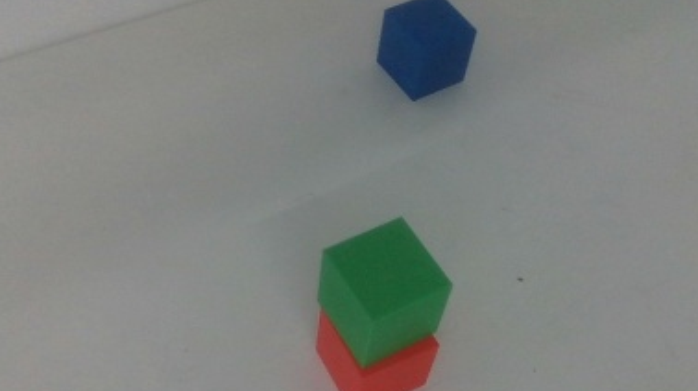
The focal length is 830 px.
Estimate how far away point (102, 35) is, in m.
0.665
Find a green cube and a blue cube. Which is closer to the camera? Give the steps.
Green cube: at (386, 286), depth ≈ 43.7 cm
Blue cube: at (427, 34), depth ≈ 62.0 cm
Comparison: 43.7 < 62.0
Closer: green cube
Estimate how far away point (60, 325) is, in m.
0.519
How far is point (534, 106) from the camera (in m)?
0.671
